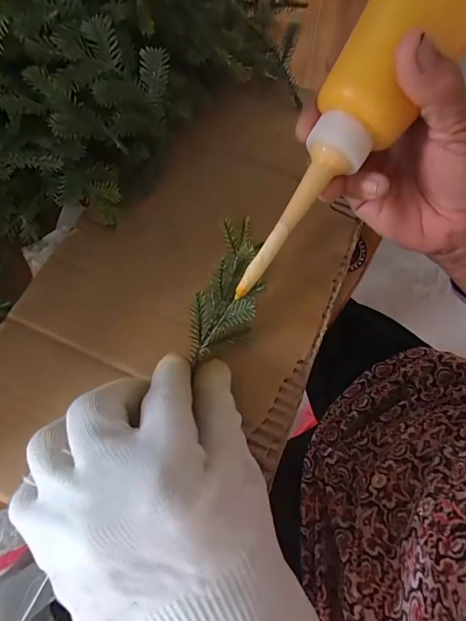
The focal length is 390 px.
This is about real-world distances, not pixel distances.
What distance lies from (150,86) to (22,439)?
204 millimetres

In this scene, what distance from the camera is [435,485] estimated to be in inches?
10.66

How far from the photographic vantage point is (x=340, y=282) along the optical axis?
23.8 centimetres

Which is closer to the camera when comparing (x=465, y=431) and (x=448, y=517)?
(x=448, y=517)

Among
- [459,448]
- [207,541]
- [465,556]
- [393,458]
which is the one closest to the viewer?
[207,541]

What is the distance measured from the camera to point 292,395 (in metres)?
0.216

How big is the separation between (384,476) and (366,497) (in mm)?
22

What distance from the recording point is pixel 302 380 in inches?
8.65

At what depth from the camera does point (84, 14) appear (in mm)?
183

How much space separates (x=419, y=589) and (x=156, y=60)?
339mm

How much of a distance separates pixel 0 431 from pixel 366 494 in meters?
0.269

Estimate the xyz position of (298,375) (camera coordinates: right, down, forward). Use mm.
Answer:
(37, 36, 220)

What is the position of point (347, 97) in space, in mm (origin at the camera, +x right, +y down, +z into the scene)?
(52, -98, 170)

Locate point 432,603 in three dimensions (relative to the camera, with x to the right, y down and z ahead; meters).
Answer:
(0.110, 0.160, 0.222)

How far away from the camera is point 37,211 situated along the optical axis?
0.786 ft

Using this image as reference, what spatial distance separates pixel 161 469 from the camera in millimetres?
140

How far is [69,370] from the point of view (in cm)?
21.8

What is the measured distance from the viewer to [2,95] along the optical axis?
7.60 inches

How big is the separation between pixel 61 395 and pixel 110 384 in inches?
1.97

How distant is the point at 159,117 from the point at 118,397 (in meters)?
0.167

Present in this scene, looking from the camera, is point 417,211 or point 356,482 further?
point 356,482

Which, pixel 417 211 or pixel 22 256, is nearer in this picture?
pixel 417 211

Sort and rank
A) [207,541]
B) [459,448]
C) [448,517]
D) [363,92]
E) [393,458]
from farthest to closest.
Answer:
[393,458], [459,448], [448,517], [363,92], [207,541]
